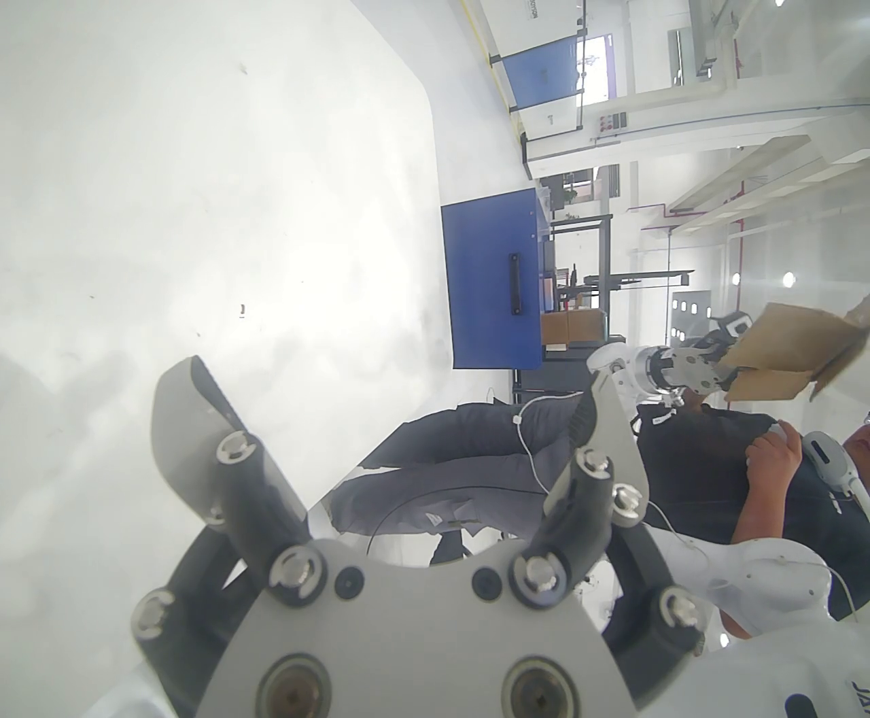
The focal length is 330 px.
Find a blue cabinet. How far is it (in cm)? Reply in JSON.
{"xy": [493, 278], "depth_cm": 73.6}
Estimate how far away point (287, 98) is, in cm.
31.1
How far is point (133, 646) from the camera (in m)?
0.185
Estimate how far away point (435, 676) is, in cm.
4.7
